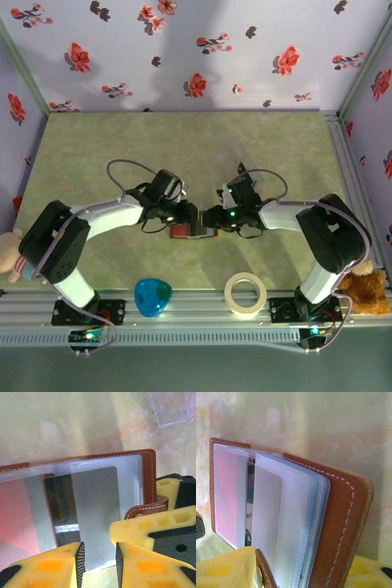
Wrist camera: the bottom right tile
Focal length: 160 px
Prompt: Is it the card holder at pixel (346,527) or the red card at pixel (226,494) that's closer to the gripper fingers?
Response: card holder

